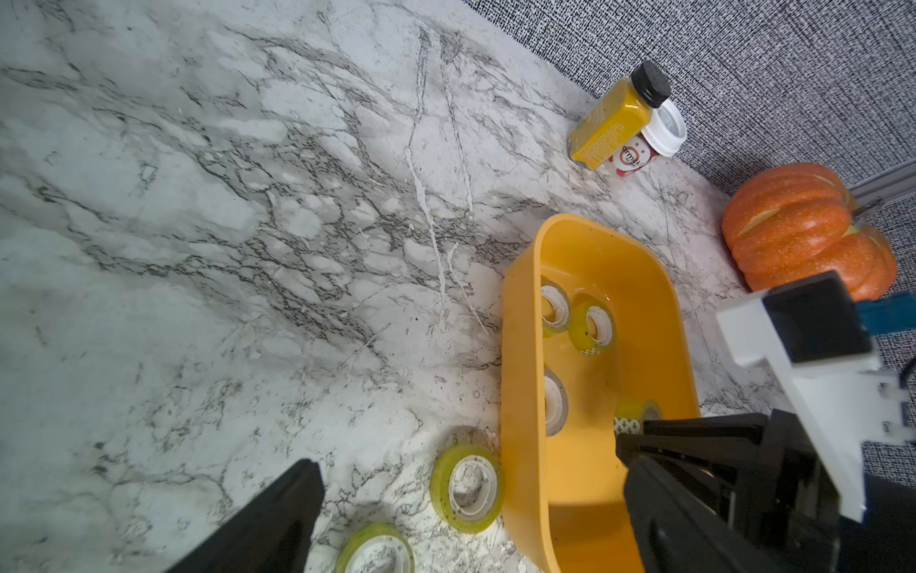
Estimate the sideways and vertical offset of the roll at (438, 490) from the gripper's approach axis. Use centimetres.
1.8 centimetres left / 9.9 centimetres down.
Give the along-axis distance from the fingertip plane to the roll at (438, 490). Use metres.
Around 0.060 metres.
